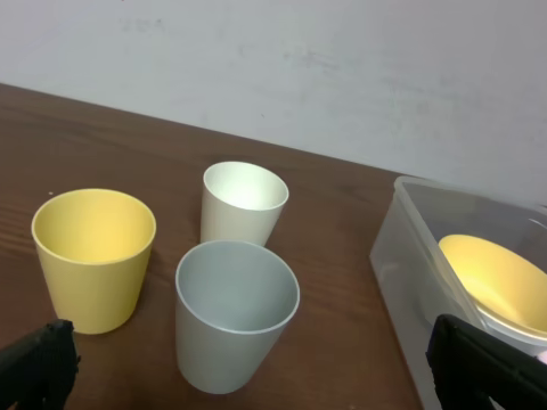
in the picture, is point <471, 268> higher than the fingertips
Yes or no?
Yes.

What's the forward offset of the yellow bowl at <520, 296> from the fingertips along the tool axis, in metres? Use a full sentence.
Depth-wise, along the approach, the yellow bowl at <520, 296> lies in front of the fingers by 0.207 m.

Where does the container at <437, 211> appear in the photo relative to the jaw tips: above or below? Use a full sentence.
In the photo, the container at <437, 211> is above the jaw tips.

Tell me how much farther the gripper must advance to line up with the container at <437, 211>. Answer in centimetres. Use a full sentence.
Looking down the gripper's axis, the fingertips are behind the container at <437, 211> by 27.2 cm.

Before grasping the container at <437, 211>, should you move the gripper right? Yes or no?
Yes

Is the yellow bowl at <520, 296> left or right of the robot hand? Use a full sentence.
Horizontally, the yellow bowl at <520, 296> is offset from the gripper to the right.

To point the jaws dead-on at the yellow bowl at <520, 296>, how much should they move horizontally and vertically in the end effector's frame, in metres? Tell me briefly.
You'd move 0.264 m right and 0.160 m down.

